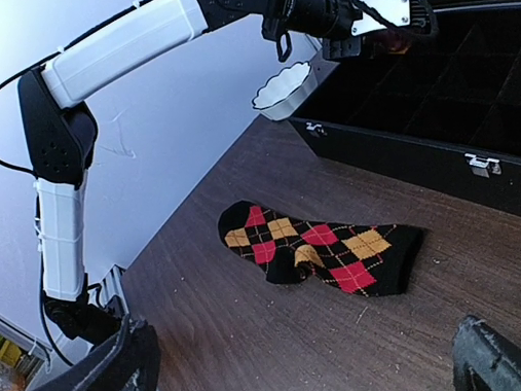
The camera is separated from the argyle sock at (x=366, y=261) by 33cm.
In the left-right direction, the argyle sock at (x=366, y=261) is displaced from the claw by 6cm to the right.
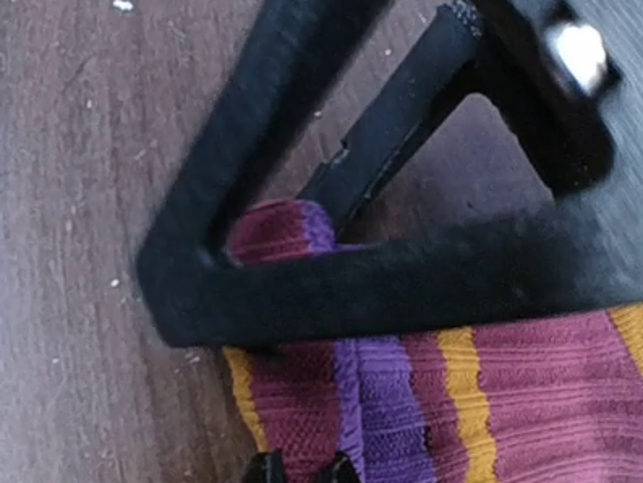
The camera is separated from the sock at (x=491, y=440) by 11cm.
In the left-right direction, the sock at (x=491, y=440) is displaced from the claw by 4cm to the right.
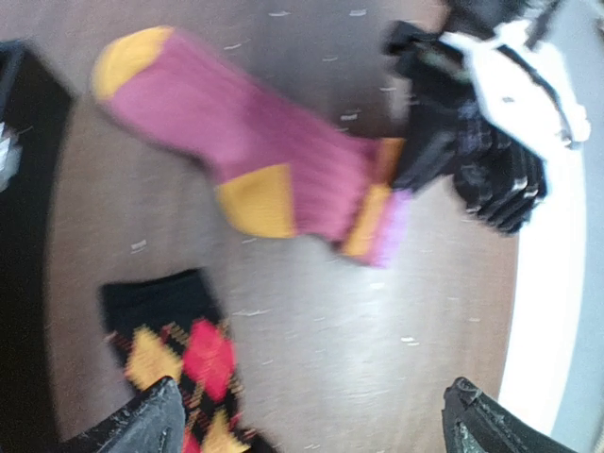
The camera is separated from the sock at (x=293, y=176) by 20cm.
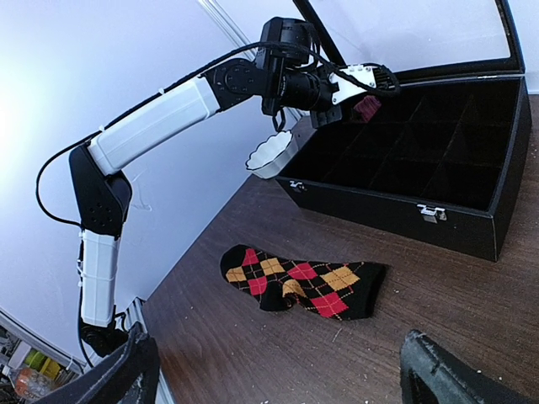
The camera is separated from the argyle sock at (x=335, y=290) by 33cm.
